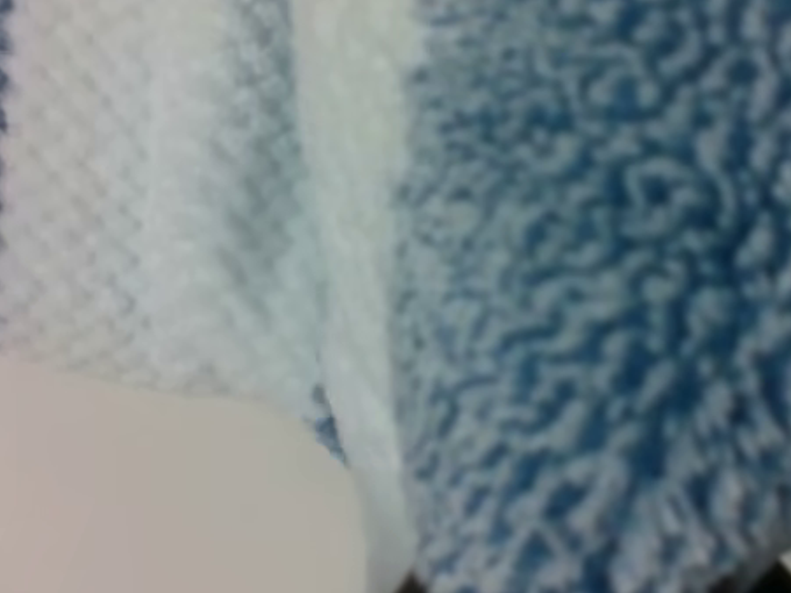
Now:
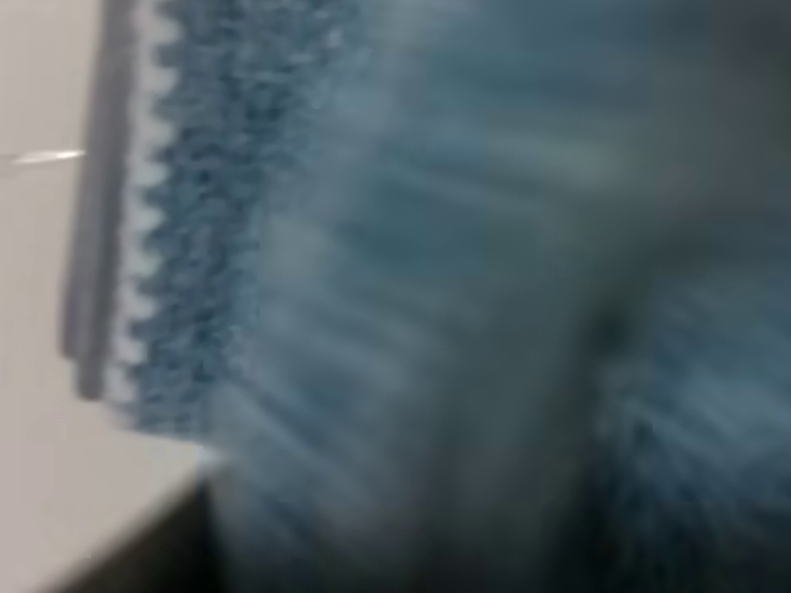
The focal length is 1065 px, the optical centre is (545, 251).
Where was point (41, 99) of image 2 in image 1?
out of view
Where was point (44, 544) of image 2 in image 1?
out of view
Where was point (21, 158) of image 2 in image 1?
out of view
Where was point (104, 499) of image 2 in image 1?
out of view
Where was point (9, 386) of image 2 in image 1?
out of view
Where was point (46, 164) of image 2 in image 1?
out of view
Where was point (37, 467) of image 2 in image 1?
out of view
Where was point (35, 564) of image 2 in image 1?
out of view
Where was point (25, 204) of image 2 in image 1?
out of view
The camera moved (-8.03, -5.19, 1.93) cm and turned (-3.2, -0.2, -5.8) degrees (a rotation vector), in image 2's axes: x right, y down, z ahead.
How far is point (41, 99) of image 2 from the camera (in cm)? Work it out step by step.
Same point in image 1: out of view, so can't triangulate
Depth ≈ 22.2 cm
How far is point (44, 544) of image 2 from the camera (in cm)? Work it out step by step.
Same point in image 1: out of view, so can't triangulate
Depth ≈ 26.0 cm
